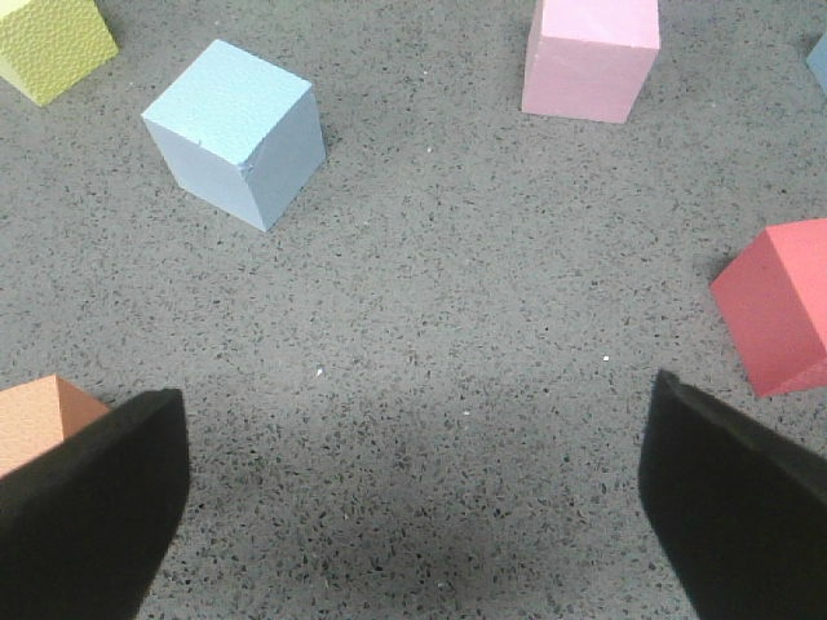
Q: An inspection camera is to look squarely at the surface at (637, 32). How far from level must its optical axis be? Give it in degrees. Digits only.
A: 89
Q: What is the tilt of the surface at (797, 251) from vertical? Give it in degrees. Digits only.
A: 87
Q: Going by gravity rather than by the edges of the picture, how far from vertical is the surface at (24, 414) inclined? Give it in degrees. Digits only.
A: 87
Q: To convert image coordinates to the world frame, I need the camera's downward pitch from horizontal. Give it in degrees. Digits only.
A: 66
